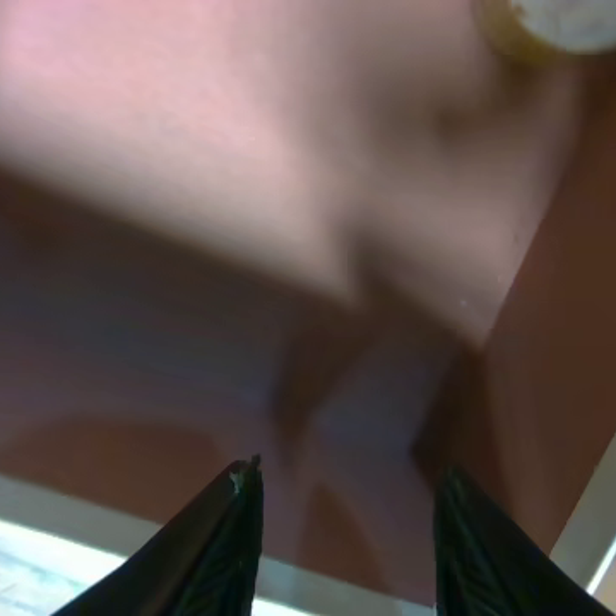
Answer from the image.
Relative to where the gripper currently aims, the Pantene bottle at pixel (539, 28) lies 50 mm right and 77 mm up.
Only counting the approach direction, the Pantene bottle at pixel (539, 28) is forward of the fingertip plane by 87 mm.
